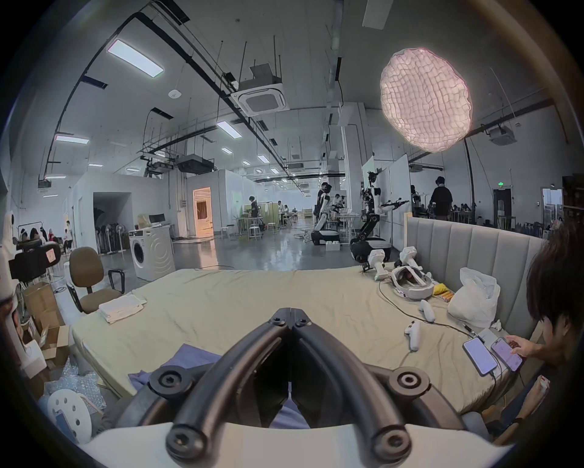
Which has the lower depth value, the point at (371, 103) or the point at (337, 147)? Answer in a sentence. Of the point at (371, 103) and the point at (337, 147), the camera is closer to the point at (371, 103).
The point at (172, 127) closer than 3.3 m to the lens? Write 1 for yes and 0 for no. 0
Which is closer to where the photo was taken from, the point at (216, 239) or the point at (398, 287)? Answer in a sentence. Of the point at (216, 239) and the point at (398, 287), nearest the camera position is the point at (398, 287).
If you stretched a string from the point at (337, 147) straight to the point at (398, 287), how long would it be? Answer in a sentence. The point at (337, 147) and the point at (398, 287) are 7.5 m apart.
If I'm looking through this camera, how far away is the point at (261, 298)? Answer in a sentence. The distance between the lens and the point at (261, 298) is 0.9 m.
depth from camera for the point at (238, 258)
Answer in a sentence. The point at (238, 258) lies at roughly 3.7 m from the camera.
